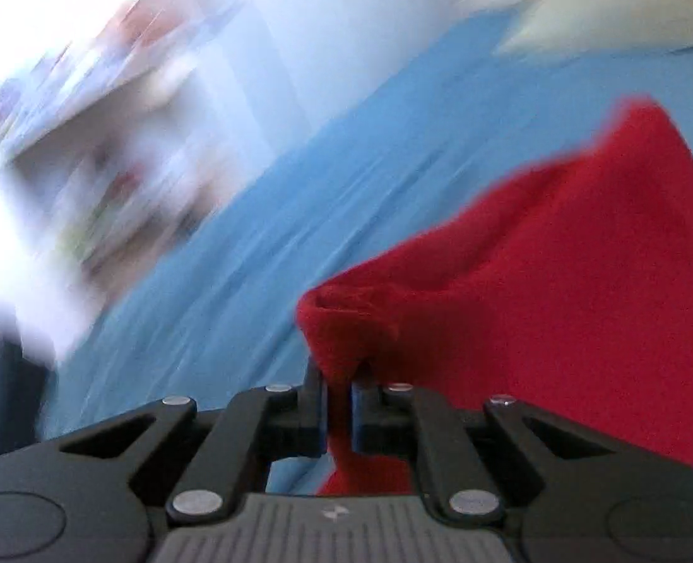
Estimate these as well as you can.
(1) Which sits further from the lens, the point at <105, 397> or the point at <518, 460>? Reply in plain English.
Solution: The point at <105, 397>, I'd say.
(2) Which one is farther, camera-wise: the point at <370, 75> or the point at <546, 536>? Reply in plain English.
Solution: The farther one is the point at <370, 75>.
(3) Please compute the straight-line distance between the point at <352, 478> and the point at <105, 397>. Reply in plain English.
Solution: Somewhere around 0.494 metres.
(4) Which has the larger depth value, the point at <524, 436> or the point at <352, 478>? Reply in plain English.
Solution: Farther: the point at <352, 478>
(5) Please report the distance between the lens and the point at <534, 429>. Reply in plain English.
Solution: 0.083 metres from the camera.
